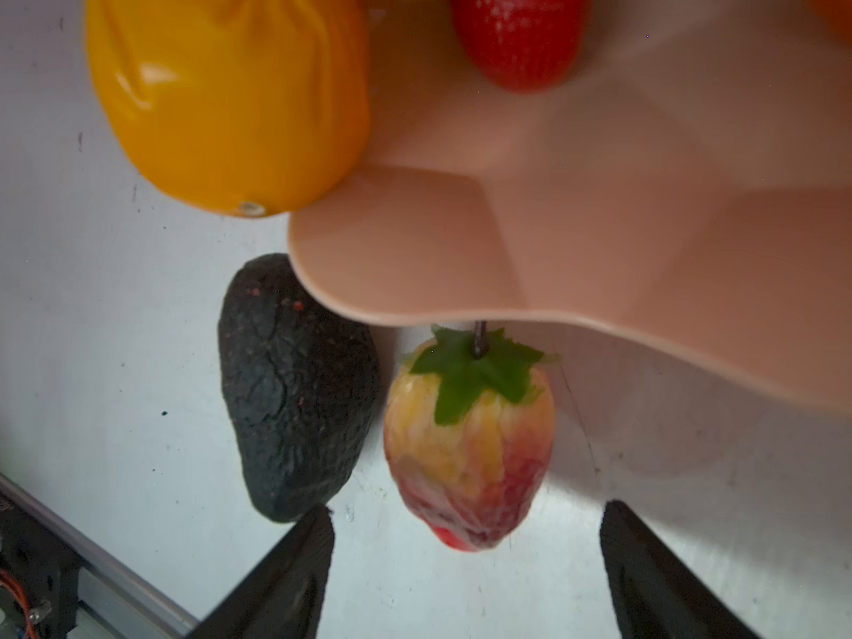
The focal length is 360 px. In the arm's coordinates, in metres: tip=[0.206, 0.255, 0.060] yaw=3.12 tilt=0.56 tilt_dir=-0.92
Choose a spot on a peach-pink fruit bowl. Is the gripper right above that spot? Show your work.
Peach-pink fruit bowl: at (634, 249)
Going straight down, the gripper lands at: (459, 522)
Error right in the image ≈ 0.041 m
Error up in the image ≈ 0.065 m
Image right, in the arm's axes = (cos(yaw), sin(yaw)) = (cos(3.12), sin(3.12)) = (-1.000, 0.022)
Image up, in the arm's axes = (-sin(yaw), cos(yaw)) = (-0.022, -1.000)
Move = error right · image right + error up · image up = 0.041 · (-1.000, 0.022) + 0.065 · (-0.022, -1.000) = (-0.042, -0.064) m
New position = tip + move = (0.206, 0.255) + (-0.042, -0.064) = (0.164, 0.191) m
Length of the move = √((-0.042)² + (-0.064)²) = 0.077 m
Lined up (within 0.02 m)? 0.077 ≥ 0.02, so no
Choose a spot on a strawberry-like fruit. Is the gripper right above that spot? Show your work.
Strawberry-like fruit: at (469, 448)
Going straight down, the gripper lands at: (459, 522)
Error right in the image ≈ 0.005 m
Error up in the image ≈ 0.021 m
Image right, in the arm's axes = (cos(yaw), sin(yaw)) = (cos(3.12), sin(3.12)) = (-1.000, 0.022)
Image up, in the arm's axes = (-sin(yaw), cos(yaw)) = (-0.022, -1.000)
Move = error right · image right + error up · image up = 0.005 · (-1.000, 0.022) + 0.021 · (-0.022, -1.000) = (-0.005, -0.021) m
New position = tip + move = (0.206, 0.255) + (-0.005, -0.021) = (0.201, 0.234) m
Length of the move = √((-0.005)² + (-0.021)²) = 0.022 m
Lined up (within 0.02 m)? 0.022 ≥ 0.02, so no
